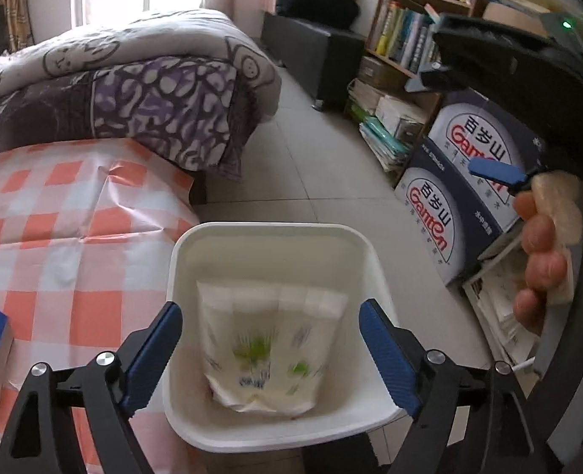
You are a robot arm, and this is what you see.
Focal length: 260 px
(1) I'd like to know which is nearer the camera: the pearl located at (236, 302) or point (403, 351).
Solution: No pearl in this image
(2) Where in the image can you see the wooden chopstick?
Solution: Not found
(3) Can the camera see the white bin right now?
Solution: Yes
